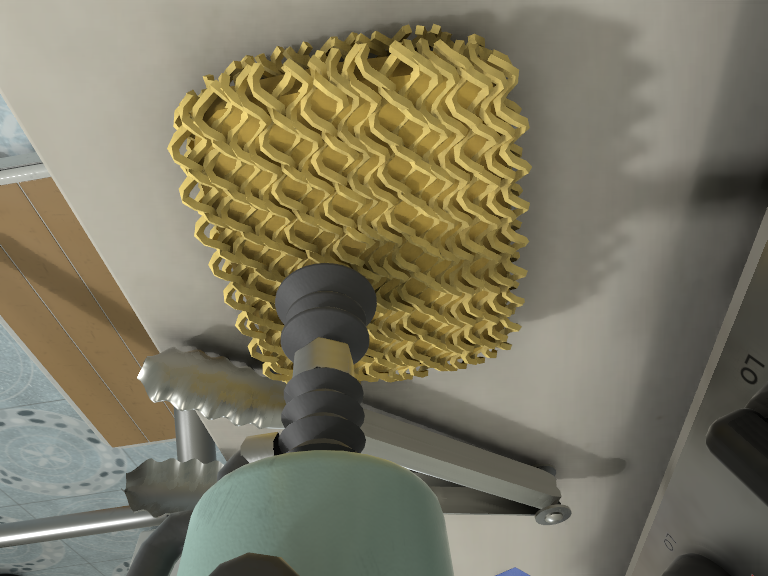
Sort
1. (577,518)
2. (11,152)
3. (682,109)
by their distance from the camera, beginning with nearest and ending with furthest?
(682,109) < (577,518) < (11,152)

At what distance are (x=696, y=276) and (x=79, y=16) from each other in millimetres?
200

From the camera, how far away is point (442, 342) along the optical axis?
15.3cm

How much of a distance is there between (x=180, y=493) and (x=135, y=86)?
6.67 inches

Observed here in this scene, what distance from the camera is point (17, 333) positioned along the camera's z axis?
3.273 ft

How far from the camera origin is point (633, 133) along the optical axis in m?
0.142

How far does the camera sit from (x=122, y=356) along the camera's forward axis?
1056 mm

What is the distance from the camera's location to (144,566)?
0.077 m

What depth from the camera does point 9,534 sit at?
2.285 ft

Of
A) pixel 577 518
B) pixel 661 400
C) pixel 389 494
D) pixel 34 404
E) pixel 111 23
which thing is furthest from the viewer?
pixel 34 404

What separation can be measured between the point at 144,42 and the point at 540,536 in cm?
31.0

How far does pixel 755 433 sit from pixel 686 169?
3.04 inches

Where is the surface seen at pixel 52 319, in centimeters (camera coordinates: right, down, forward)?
(-65.0, 6.2, 98.2)

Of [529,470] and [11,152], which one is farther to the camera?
[11,152]

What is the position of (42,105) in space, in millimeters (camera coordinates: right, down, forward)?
(-86, -46, 127)

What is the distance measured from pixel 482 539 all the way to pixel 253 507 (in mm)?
270

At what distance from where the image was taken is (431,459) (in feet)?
0.665

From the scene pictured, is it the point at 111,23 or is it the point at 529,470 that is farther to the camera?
the point at 529,470

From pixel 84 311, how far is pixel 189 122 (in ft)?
3.364

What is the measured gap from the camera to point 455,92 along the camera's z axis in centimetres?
10.8

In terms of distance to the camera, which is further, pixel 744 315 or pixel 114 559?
pixel 114 559

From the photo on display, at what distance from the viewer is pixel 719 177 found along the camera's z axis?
15.3cm

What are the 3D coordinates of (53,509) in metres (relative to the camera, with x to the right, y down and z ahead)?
(-1.096, 0.735, 1.660)
